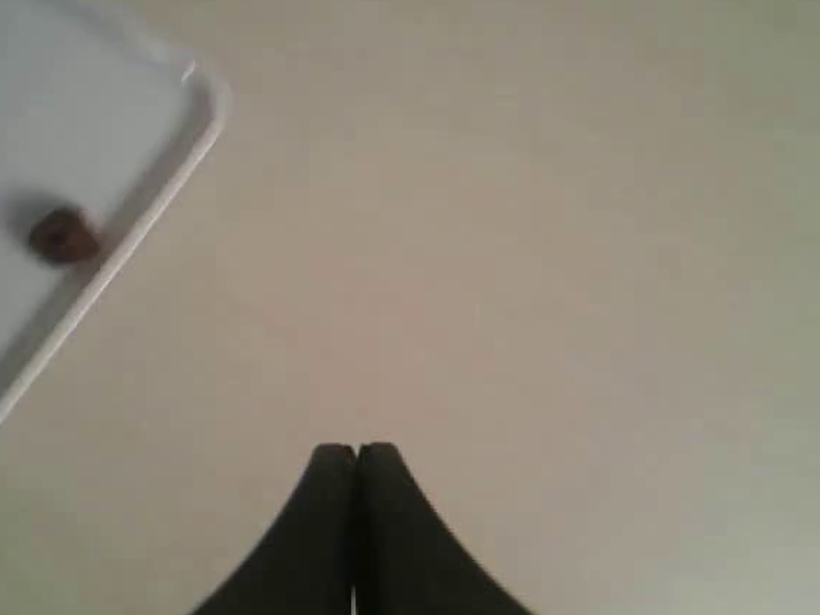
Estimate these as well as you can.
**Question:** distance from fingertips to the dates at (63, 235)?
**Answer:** Approx. 249 millimeters

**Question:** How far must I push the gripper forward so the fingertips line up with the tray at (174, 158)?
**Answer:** Approx. 254 millimeters

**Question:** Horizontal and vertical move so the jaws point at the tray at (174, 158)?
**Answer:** Left by 84 millimeters; up by 14 millimeters

